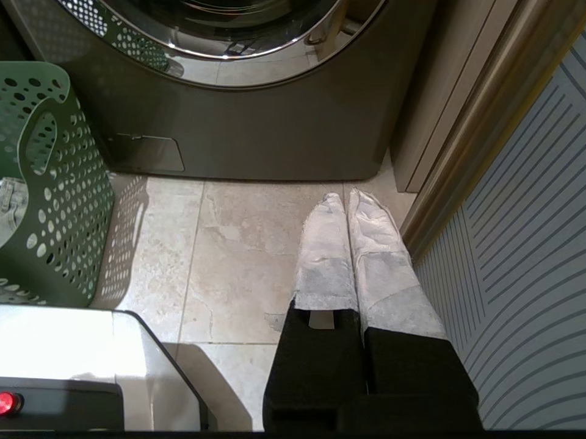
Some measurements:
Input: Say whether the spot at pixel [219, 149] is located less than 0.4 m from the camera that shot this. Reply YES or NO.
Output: NO
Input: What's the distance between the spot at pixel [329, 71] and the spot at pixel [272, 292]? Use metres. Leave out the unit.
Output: 0.45
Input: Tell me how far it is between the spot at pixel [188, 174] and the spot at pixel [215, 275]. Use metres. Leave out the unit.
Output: 0.26
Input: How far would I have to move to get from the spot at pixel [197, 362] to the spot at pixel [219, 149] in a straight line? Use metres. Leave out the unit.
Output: 0.44
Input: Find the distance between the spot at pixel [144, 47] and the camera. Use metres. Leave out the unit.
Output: 0.64
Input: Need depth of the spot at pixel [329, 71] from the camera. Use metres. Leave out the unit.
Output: 0.68
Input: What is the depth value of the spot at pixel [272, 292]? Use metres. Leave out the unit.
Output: 0.83
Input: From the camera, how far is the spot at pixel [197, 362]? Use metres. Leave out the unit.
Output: 0.75
